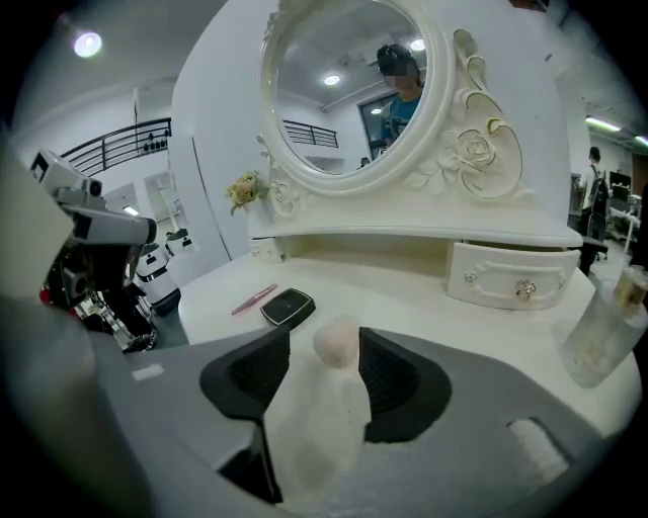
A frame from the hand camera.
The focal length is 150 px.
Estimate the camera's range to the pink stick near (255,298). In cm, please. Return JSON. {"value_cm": 26.6}
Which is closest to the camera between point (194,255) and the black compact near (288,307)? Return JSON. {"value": "black compact near (288,307)"}
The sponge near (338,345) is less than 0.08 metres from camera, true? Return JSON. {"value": false}
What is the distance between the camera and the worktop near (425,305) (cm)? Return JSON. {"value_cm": 16.8}
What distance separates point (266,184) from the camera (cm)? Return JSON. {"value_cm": 57.7}
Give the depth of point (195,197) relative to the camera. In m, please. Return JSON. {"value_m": 1.141}
